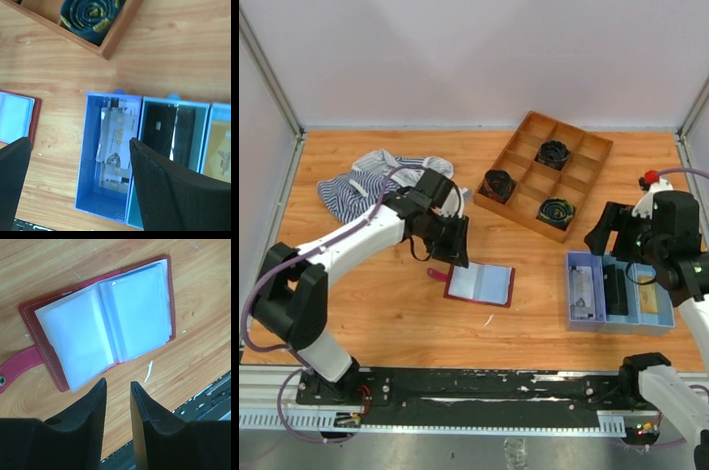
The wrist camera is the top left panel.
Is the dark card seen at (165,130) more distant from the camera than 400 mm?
No
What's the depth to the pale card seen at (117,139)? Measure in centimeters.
Roughly 33.7 cm from the viewpoint.
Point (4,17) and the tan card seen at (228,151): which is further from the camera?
It would be point (4,17).
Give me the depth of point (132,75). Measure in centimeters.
Looks like 34.4 cm.
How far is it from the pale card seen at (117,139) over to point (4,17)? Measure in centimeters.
Approximately 33.7 cm.
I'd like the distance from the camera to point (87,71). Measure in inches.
14.1 in.
